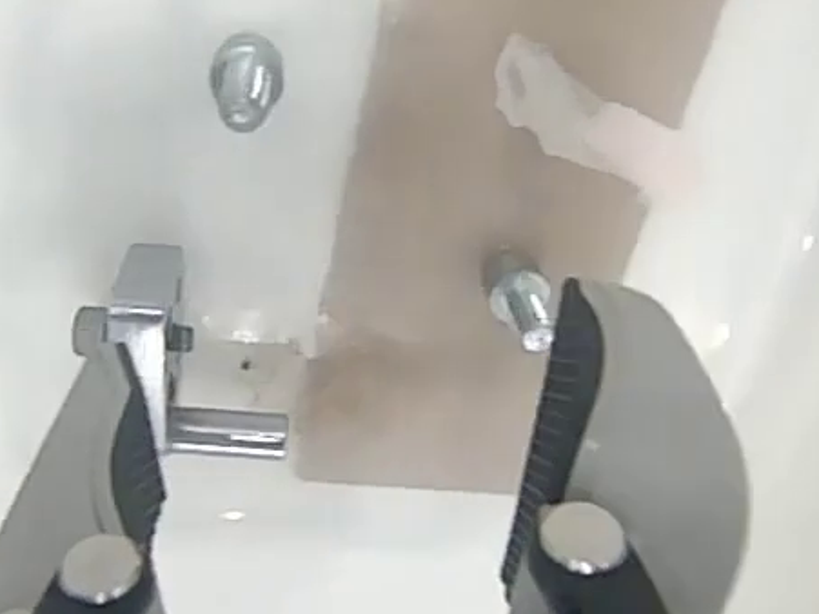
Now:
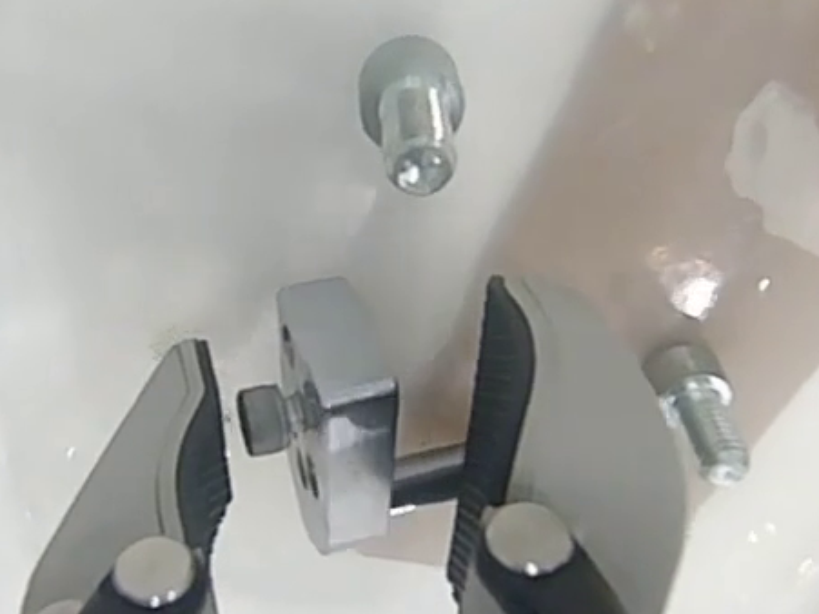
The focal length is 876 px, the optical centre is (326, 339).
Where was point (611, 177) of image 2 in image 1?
[415, 122]
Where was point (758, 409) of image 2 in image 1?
hidden
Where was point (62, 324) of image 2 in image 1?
[30, 290]
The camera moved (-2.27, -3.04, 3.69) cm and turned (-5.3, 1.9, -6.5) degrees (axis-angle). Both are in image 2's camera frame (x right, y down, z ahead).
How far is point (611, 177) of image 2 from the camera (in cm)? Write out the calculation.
In image 1: (415, 122)
Lens distortion: small
Corrected for the turn = (415, 122) rotated by (5.3, -1.9, 6.5) degrees = (417, 45)
Shift in x = 417 - 611 = -194 px
Pixels from centre = 417 - 326 = 91 px
Depth = (focal length × move right - pixels from centre × move ahead) / shift = (876 × (-2.27) - 91 × 3.69) / (-194) = (-1988.52 - 335.79) / (-194) = -2324.31 / (-194) = 12.0 cm
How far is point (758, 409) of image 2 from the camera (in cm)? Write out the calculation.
In image 1: hidden, so can't triangulate
Depth ≈ 15.3 cm
